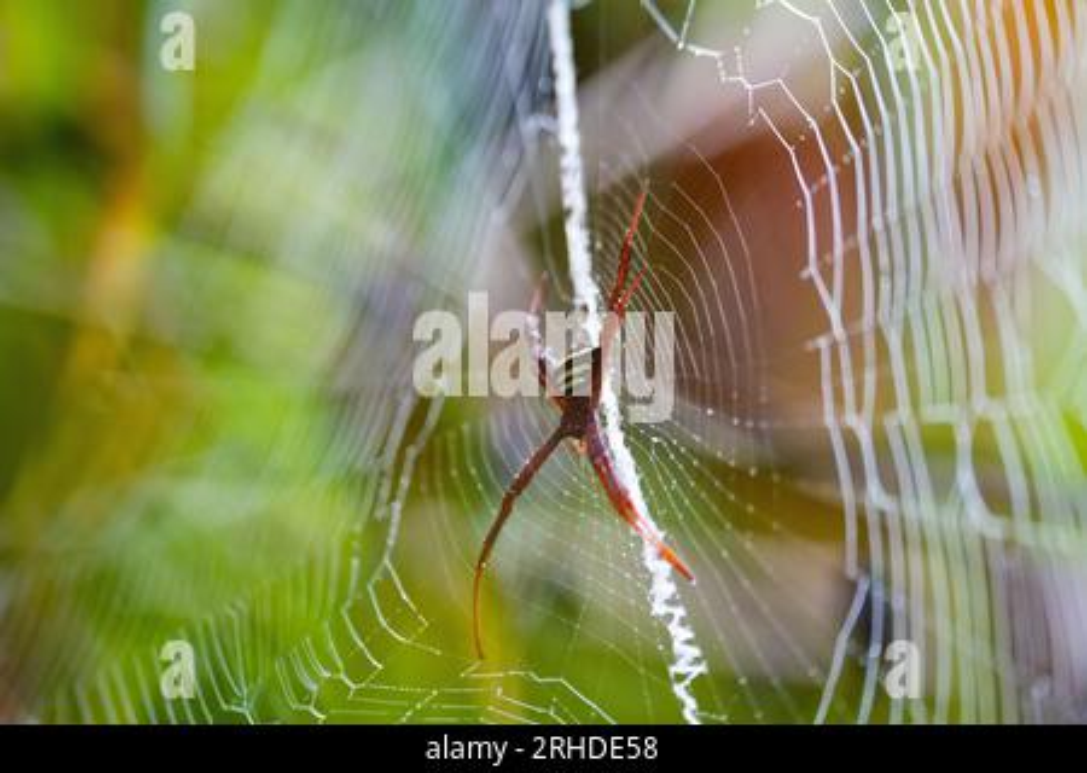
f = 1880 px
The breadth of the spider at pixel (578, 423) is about 0.020m.
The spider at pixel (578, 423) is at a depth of 0.170m.
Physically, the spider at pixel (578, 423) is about 0.044m in length.
